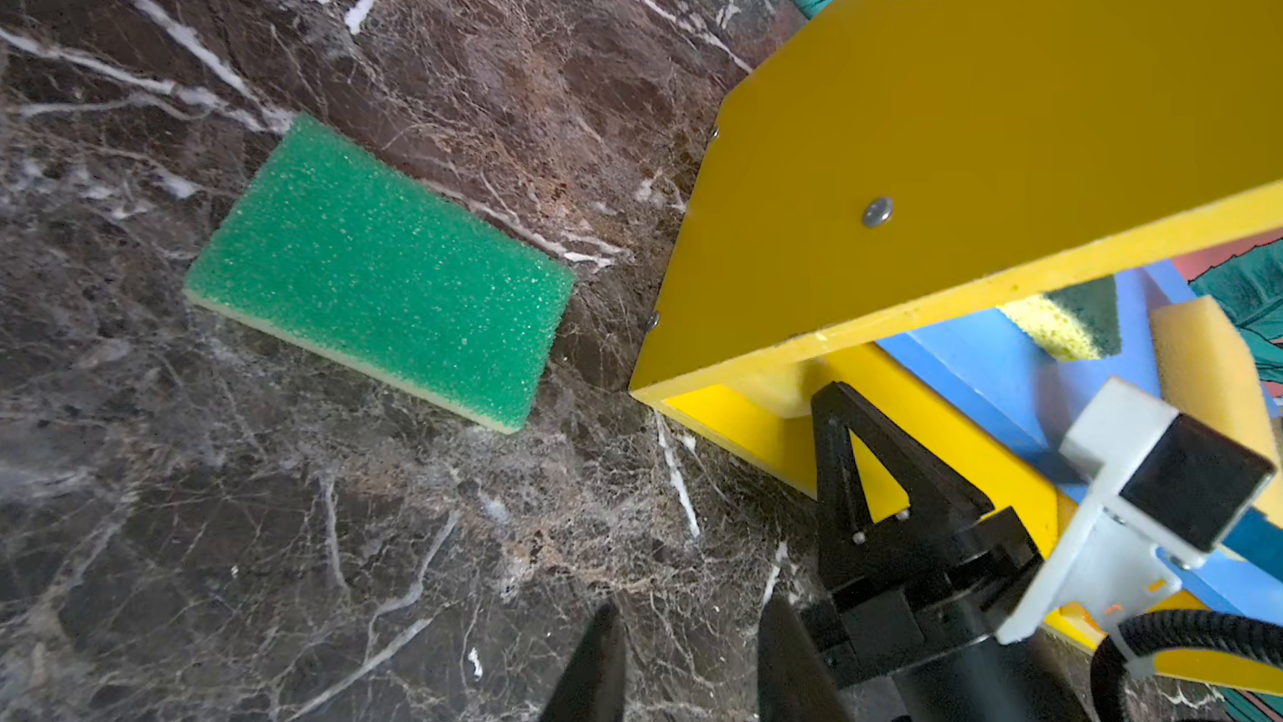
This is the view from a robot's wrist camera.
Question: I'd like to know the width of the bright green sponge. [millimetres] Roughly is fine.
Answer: 68 mm

